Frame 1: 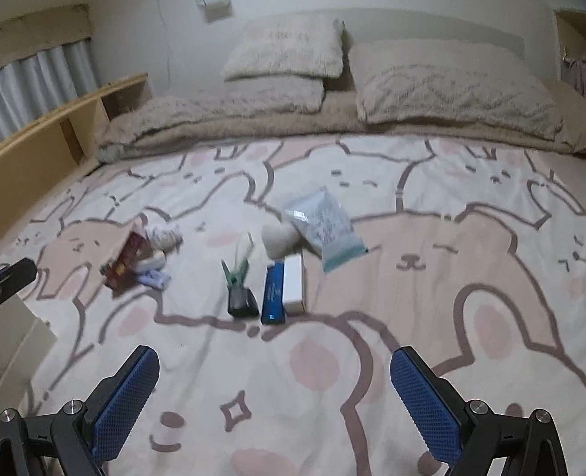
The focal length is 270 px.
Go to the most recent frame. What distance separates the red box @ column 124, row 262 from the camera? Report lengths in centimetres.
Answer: ~31.1 centimeters
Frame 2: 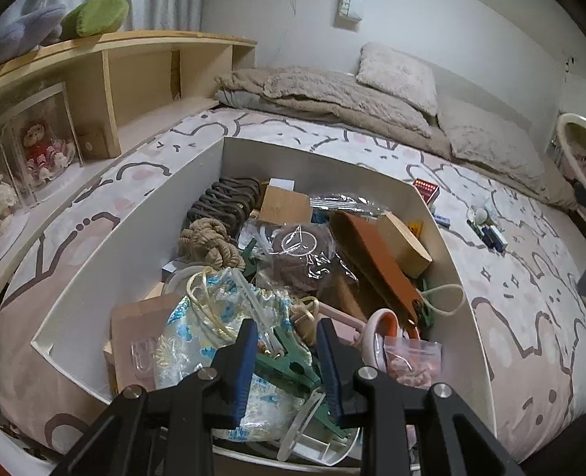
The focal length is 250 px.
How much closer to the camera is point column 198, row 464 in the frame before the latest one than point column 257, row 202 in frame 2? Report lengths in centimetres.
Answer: 14.7 centimeters
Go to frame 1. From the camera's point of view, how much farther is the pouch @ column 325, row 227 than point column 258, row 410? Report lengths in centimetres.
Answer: ~13.2 centimeters
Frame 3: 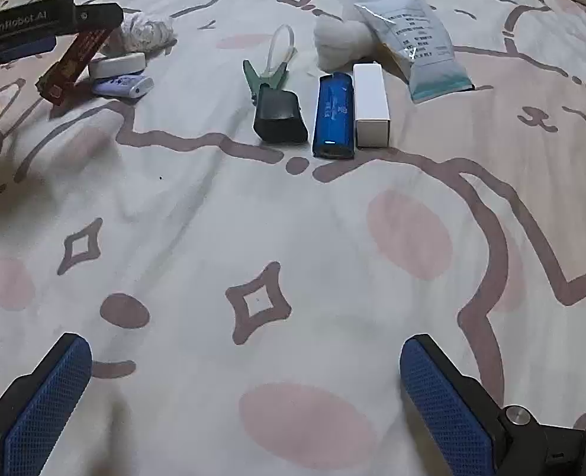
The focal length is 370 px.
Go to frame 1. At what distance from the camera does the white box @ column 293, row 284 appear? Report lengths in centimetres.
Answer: ~26.4 centimeters
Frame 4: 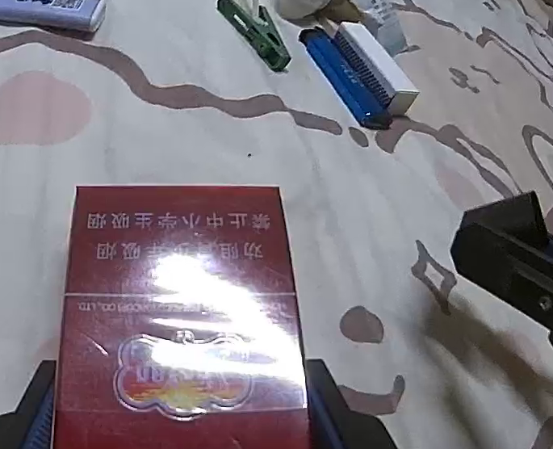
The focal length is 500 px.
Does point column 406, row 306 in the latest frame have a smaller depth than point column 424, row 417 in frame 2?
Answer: No
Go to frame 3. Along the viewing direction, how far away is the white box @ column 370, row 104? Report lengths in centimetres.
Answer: ~19.1 centimeters
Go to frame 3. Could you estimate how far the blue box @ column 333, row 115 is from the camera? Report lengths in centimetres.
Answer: ~20.3 centimeters
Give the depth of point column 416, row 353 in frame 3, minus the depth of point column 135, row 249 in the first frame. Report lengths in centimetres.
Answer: -21.0 centimeters
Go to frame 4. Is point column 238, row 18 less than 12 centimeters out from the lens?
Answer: No
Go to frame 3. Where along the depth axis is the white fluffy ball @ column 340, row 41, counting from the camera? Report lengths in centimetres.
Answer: ~23.2 centimeters
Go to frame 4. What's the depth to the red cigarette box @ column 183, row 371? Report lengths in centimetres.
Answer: ~10.1 centimeters
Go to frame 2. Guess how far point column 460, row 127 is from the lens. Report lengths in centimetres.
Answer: ~84.8 centimeters
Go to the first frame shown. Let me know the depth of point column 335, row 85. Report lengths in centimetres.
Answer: ~78.1 centimeters
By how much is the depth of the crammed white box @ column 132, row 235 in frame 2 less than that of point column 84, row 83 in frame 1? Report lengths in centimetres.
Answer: 77.7 centimeters
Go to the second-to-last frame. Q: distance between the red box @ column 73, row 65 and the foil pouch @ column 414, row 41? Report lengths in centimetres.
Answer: ~26.1 centimeters
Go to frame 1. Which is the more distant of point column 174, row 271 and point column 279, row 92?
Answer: Point column 279, row 92
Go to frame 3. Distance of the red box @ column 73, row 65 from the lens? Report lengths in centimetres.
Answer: ~23.1 centimeters
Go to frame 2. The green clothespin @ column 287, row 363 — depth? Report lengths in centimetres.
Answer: ~13.0 centimeters
